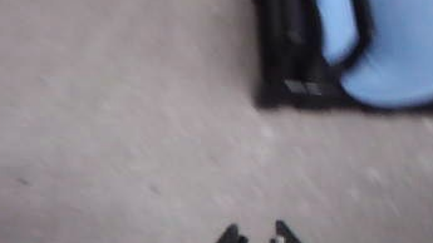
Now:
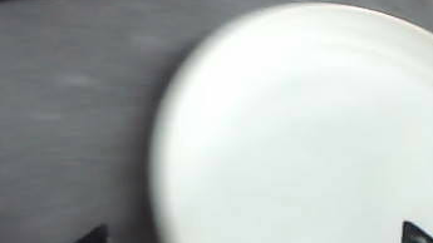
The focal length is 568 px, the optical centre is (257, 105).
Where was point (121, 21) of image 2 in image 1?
[413, 144]
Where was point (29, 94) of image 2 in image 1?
[349, 178]
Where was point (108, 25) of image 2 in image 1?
[405, 145]
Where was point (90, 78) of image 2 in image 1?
[388, 178]
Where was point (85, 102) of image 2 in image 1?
[383, 194]
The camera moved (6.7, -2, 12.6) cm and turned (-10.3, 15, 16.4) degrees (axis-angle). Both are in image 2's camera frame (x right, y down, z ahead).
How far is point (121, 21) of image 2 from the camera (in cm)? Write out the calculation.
Match in image 1: (413, 144)
Lens distortion: small
Corrected for the turn = (413, 144) rotated by (10.3, -15, -16.4) degrees = (253, 19)
Disparity in x = 253 - 121 = 132 px
Pixels from centre = 253 - 257 = -4 px
Depth = (focal length × move right - pixels from centre × move ahead) / disparity = (568 × 6.7 - (-4) × 12.6) / 132 = (3805.6 - (-50.4)) / 132 = 3856 / 132 = 29.2 cm
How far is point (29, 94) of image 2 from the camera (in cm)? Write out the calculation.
Match in image 1: (349, 178)
Lens distortion: small
Corrected for the turn = (349, 178) rotated by (10.3, -15, -16.4) degrees = (203, 69)
Disparity in x = 203 - 29 = 174 px
Pixels from centre = 203 - 257 = -54 px
Depth = (focal length × move right - pixels from centre × move ahead) / disparity = (568 × 6.7 - (-54) × 12.6) / 174 = (3805.6 - (-680.4)) / 174 = 4486 / 174 = 25.8 cm
